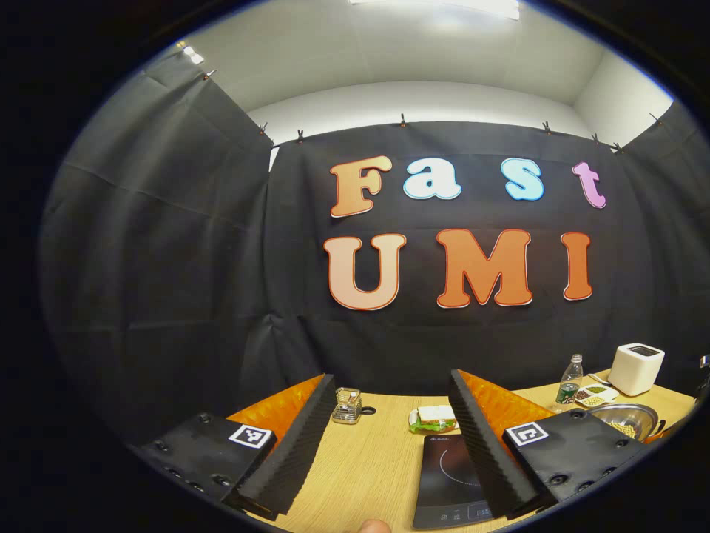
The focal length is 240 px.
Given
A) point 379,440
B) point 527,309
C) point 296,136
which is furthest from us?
point 296,136

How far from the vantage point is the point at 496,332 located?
2.273ft

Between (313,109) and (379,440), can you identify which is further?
(313,109)

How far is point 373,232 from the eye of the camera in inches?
34.01

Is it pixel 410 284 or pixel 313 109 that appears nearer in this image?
pixel 410 284

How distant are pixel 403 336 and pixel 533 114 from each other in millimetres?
2014

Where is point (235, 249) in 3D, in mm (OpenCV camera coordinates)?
(-417, -66, 748)

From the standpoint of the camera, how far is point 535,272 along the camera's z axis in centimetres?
67.0

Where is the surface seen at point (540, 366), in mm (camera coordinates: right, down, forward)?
(689, 436, 618)

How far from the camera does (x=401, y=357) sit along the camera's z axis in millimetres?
786

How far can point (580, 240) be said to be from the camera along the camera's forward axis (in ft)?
2.017

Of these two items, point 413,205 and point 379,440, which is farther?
point 413,205

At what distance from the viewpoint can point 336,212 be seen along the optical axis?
0.916m

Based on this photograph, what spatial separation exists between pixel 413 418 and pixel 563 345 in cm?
66.3

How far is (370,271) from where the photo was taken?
0.849 m

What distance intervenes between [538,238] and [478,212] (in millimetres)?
263

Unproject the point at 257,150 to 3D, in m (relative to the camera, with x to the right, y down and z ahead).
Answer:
(-0.445, -0.566, 0.857)

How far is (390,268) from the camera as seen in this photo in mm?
825

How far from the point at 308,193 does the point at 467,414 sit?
1.020 metres

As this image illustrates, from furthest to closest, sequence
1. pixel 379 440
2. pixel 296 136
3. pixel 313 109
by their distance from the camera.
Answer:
1. pixel 313 109
2. pixel 296 136
3. pixel 379 440

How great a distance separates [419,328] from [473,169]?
2.391ft

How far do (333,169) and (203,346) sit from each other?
0.903 meters

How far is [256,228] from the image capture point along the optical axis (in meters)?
0.864
